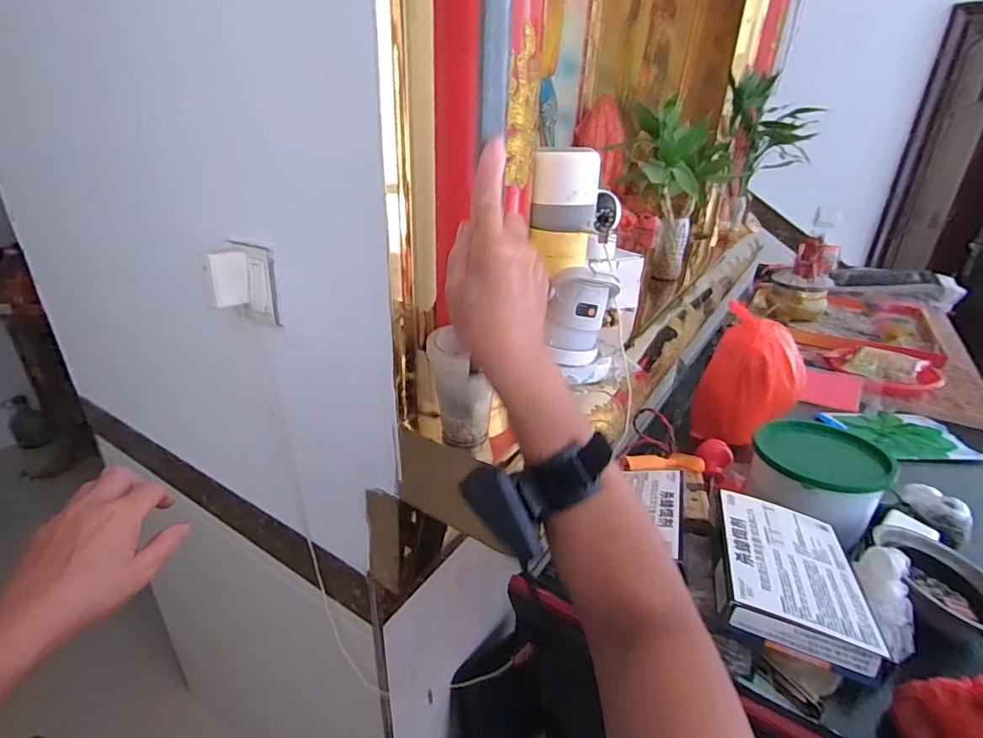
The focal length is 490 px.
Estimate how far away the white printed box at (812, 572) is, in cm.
44.7
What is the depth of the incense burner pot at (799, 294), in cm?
123.4
